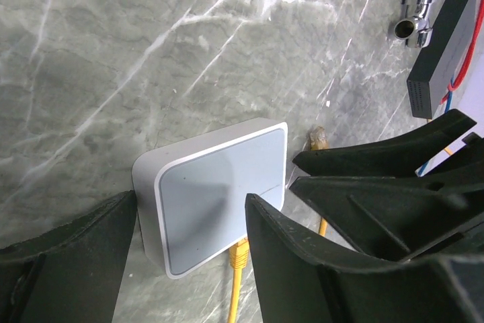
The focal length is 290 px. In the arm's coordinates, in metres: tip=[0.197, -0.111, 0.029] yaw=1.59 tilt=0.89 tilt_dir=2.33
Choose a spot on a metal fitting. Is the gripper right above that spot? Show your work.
Metal fitting: pixel (412, 28)
Spot straight below the gripper: (189, 197)
Gap right in the image ~ 0.283 m
Gap up in the image ~ 0.101 m
Image right, in the arm's axes = (cos(yaw), sin(yaw)) = (cos(1.59), sin(1.59)) = (-0.019, 1.000)
Image up, in the arm's axes = (-sin(yaw), cos(yaw)) = (-1.000, -0.019)
Move = gap right * image right + gap up * image up = 0.283 * (-0.019, 1.000) + 0.101 * (-1.000, -0.019) = (-0.106, 0.281) m
Target = tip + move = (0.197, -0.111) + (-0.106, 0.281) = (0.091, 0.170) m
Length of the move = sqrt((-0.106)**2 + 0.281**2) = 0.300 m
Lined up (within 0.02 m)? 0.300 >= 0.02, so no
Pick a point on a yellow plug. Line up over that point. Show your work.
Yellow plug: pixel (240, 265)
Spot straight below the gripper: (189, 197)
Gap right in the image ~ 0.060 m
Gap up in the image ~ -0.082 m
Image right, in the arm's axes = (cos(yaw), sin(yaw)) = (cos(1.59), sin(1.59)) = (-0.019, 1.000)
Image up, in the arm's axes = (-sin(yaw), cos(yaw)) = (-1.000, -0.019)
Move = gap right * image right + gap up * image up = 0.060 * (-0.019, 1.000) + (-0.082) * (-1.000, -0.019) = (0.081, 0.062) m
Target = tip + move = (0.197, -0.111) + (0.081, 0.062) = (0.278, -0.049) m
Length of the move = sqrt(0.081**2 + 0.062**2) = 0.102 m
Lined up already (within 0.02 m)? 0.102 >= 0.02, so no
